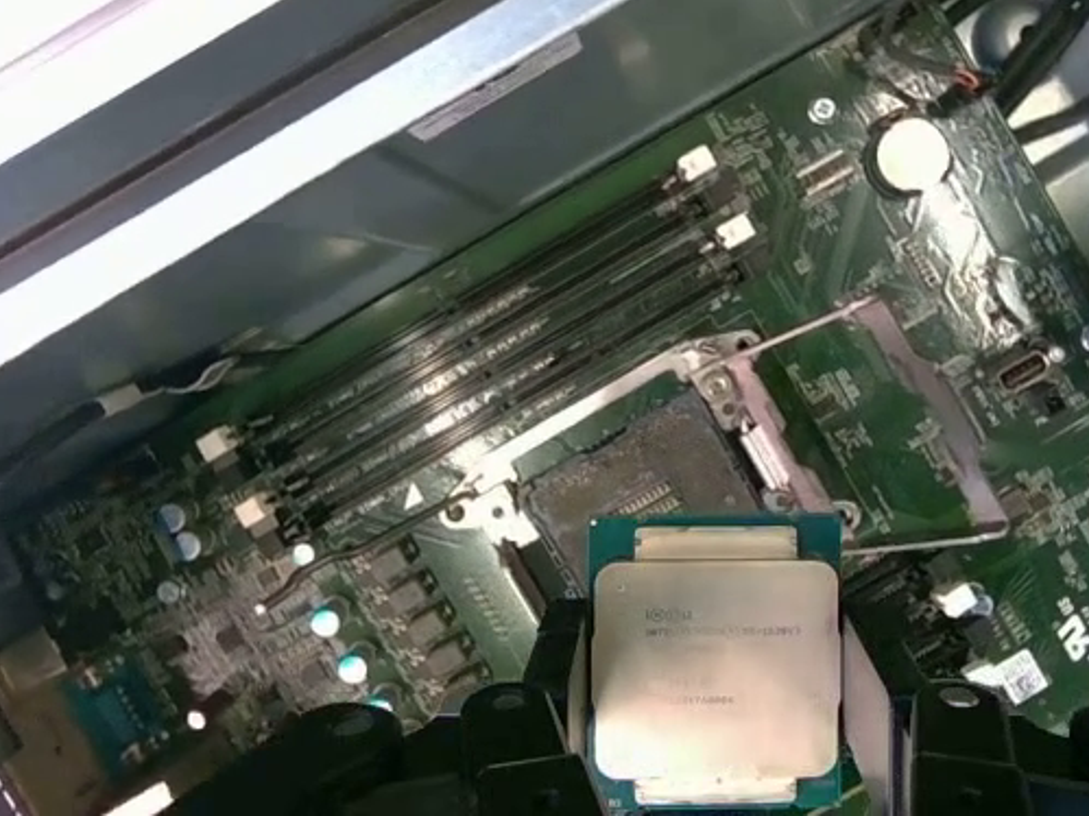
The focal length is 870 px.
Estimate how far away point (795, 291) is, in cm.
24.6
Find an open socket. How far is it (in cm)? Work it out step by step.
Pixel: (636, 472)
Edge pixels: (554, 547), (727, 446)
Apparent size = sqrt((727 - 554)**2 + (547 - 446)**2) = 200 px
Physical size ~ 5.6 cm
Distance from the camera = focal length * physical size / apparent size = 870 * 5.6 / 200 = 24.4 cm
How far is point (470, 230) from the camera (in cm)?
23.1
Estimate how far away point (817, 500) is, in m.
0.232
